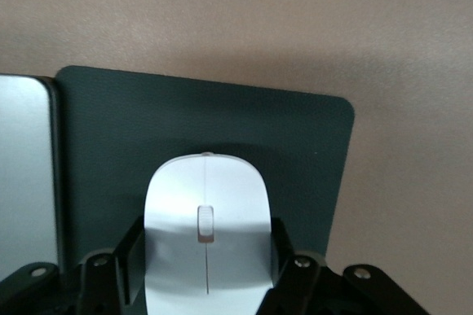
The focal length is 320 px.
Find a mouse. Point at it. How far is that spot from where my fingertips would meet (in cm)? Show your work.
Where the fingertips would meet: pixel (209, 243), depth: about 16.4 cm
Mouse: pixel (208, 202), depth: about 14.3 cm
Forward = object depth - fingertip depth = 14.3 - 16.4 = -2.1 cm
Right of the fingertips: about 0.1 cm
Down from the fingertips: about -2.7 cm
Distance = sqrt(forward^2 + right^2 + down^2) = sqrt((-2.1)^2 + 0.1^2 + (-2.7)^2) = 3.4 cm
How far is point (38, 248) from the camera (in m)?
0.172
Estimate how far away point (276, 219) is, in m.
0.157
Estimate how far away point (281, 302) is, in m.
0.087
